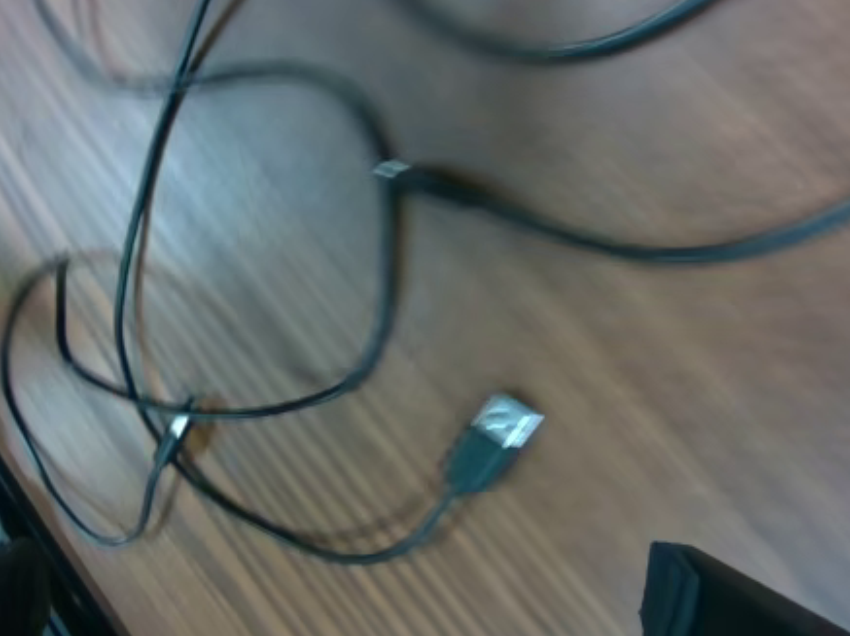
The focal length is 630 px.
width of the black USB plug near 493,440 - 16 mm
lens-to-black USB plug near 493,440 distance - 183 mm
